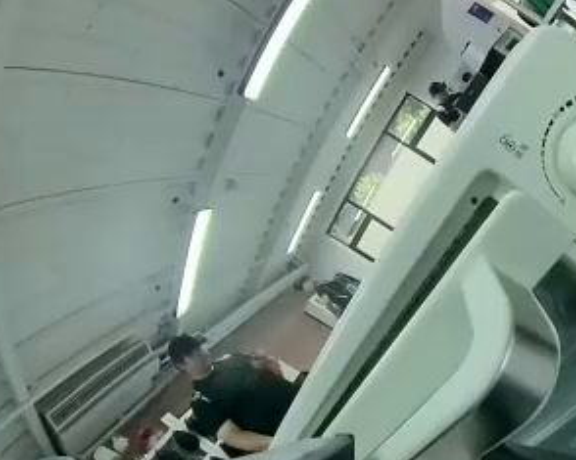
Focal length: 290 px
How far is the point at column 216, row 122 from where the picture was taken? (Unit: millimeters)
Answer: 2910 millimeters, roughly.
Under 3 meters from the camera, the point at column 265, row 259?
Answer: No
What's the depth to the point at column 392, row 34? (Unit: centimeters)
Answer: It's roughly 393.6 centimeters from the lens.
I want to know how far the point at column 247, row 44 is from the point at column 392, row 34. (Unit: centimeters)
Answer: 253.7 centimeters or so.
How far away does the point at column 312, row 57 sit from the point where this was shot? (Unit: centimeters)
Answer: Close to 340.8 centimeters.
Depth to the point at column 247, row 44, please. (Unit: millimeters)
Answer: 2600 millimeters from the camera.
